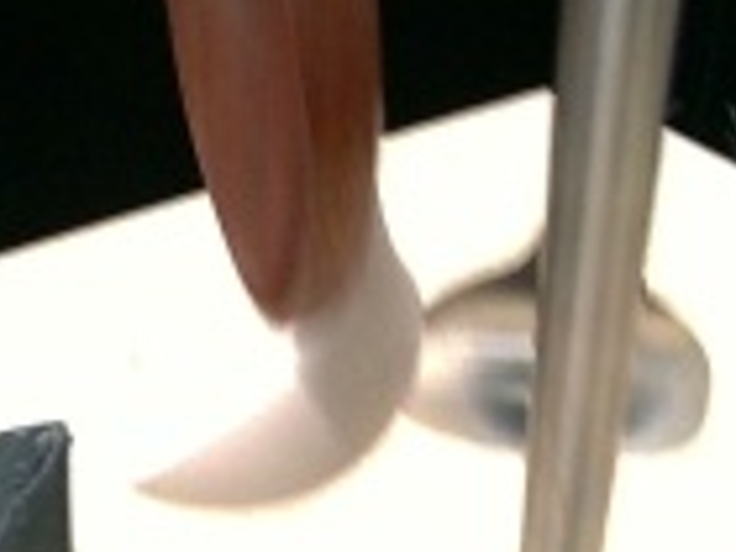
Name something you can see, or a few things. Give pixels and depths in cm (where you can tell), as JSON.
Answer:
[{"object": "pole", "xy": [596, 260], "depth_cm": 20.0}, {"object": "brown spoon", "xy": [265, 23]}]

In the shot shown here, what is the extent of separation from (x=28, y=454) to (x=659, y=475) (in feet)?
1.183

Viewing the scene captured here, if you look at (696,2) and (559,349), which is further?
(696,2)

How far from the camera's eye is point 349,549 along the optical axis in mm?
389

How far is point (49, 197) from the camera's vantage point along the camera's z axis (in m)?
1.287

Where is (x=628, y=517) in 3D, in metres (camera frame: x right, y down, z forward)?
(0.092, 0.086, 0.401)

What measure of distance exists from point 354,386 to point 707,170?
0.411m

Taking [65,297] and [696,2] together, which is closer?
[65,297]

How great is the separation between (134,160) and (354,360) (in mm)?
1108

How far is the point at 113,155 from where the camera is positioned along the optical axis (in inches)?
51.29

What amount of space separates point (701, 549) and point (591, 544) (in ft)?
0.544

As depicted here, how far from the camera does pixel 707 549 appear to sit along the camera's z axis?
15.26 inches

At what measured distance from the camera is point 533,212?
583 mm

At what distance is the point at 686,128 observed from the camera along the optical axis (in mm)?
1640

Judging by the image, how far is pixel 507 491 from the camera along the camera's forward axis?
16.20 inches

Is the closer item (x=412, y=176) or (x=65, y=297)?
(x=65, y=297)

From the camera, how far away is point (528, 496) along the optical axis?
0.235m

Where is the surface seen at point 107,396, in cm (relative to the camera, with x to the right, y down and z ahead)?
(-10.7, 5.0, 46.4)
